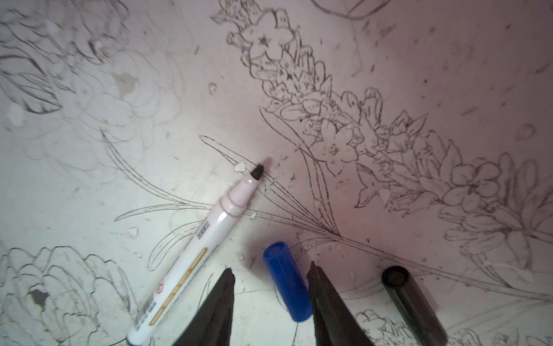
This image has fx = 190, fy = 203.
> Left or right: which way does the blue cap at (279, 262) travel to reach the black pen cap at (409, 300) in this shot?
Right
> Does the blue cap at (279, 262) have a width smaller than 3 centimetres? Write 1 for yes and 0 for no.
1
